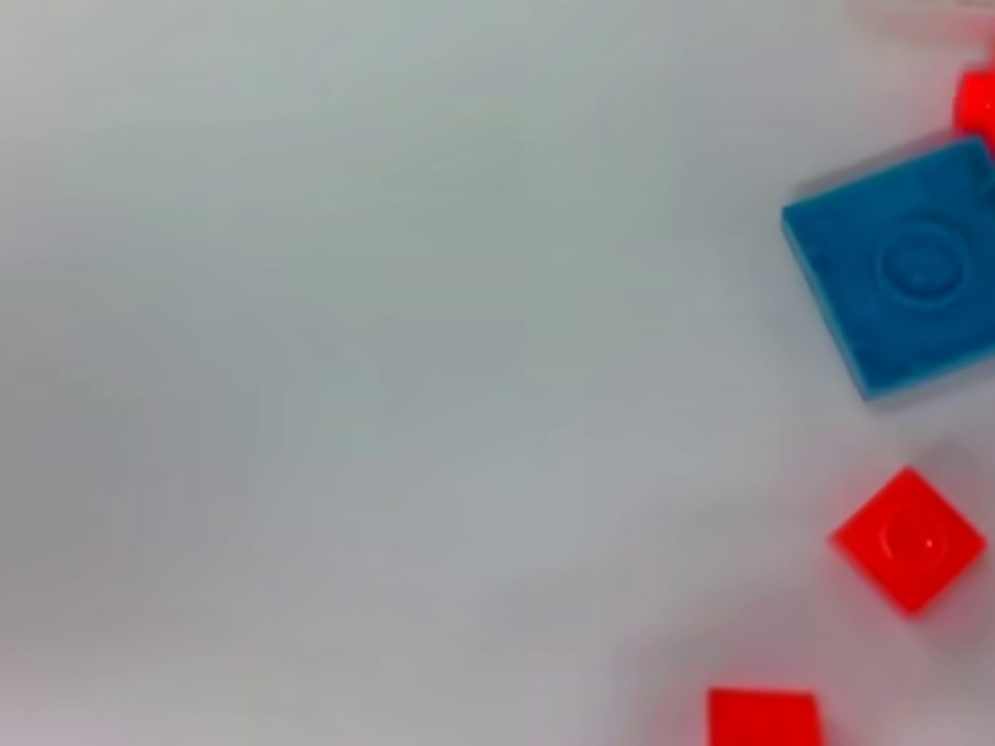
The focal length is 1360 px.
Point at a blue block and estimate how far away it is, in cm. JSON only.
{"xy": [923, 260], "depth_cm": 20.9}
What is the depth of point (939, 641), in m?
0.199
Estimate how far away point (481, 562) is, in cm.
21.4
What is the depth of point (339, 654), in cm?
21.4
